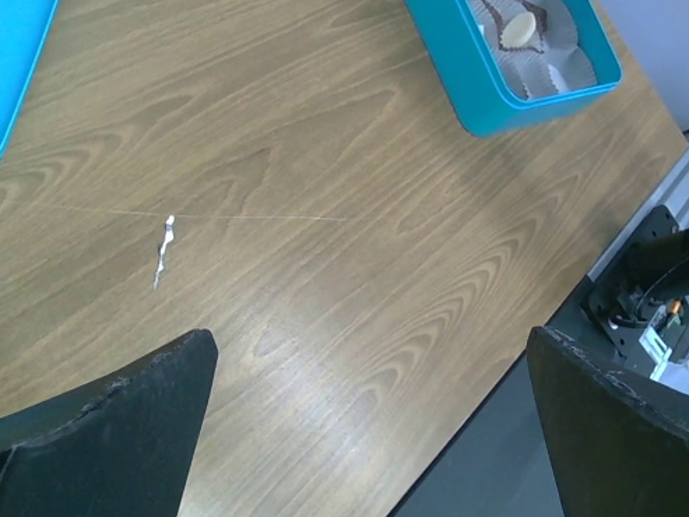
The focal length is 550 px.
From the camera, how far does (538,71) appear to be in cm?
52.1

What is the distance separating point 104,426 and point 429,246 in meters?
0.361

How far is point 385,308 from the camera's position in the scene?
399 millimetres

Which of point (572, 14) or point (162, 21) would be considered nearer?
point (162, 21)

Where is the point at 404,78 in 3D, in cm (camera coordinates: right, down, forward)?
(5.3, -15.5, 47.4)

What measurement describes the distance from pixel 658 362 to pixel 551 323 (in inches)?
5.60

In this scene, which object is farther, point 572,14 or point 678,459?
point 572,14

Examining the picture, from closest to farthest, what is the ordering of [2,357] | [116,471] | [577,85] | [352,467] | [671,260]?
1. [116,471]
2. [2,357]
3. [352,467]
4. [671,260]
5. [577,85]

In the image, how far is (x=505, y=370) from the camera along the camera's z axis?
43.3 cm

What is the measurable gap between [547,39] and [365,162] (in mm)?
262

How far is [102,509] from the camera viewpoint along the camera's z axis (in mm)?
90

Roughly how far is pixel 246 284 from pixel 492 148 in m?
0.272

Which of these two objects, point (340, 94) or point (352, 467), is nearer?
point (352, 467)

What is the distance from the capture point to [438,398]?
397 millimetres

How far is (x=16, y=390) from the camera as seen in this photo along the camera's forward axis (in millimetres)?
287

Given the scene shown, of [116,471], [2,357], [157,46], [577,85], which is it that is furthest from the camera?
[577,85]

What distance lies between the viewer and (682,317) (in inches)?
21.55

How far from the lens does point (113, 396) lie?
9.8 cm

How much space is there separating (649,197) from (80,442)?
0.644 metres

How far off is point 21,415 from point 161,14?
1.189ft

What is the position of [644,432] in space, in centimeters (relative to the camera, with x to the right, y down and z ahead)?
(4.8, 2.8, 8.2)

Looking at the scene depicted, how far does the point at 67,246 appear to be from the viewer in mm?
318

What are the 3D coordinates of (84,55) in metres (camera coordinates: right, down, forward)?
(-0.163, -0.128, 0.355)
